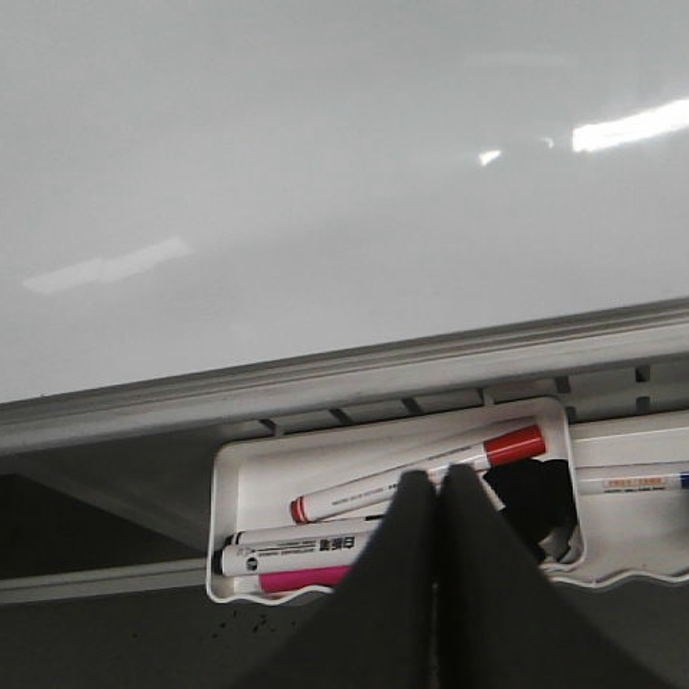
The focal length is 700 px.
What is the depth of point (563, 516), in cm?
34.5
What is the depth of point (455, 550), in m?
0.087
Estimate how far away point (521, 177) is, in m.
0.214
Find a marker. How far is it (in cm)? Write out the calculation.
Position in the image: (524, 444)
Edge pixels: (290, 512), (542, 438)
Apparent size = sqrt((542 - 290)^2 + (512 - 438)^2) = 263 px
Actual size ≈ 14.1 cm
Depth = focal length * actual size / apparent size = 700 * 14.1 / 263 = 37.5 cm
